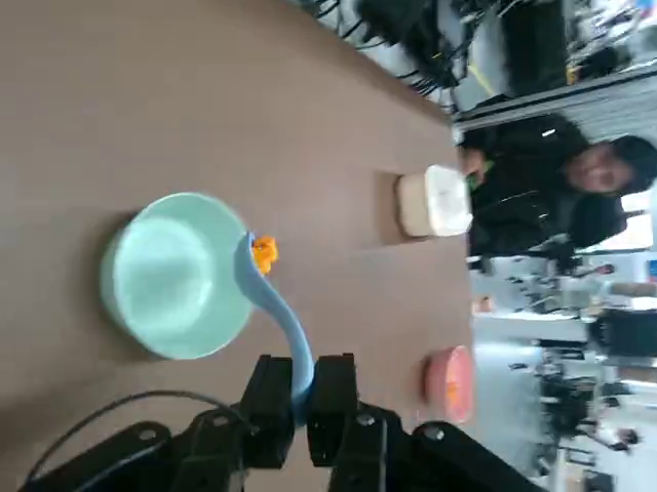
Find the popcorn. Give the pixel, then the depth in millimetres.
I don't see the popcorn anywhere in the frame.
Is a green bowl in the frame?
yes
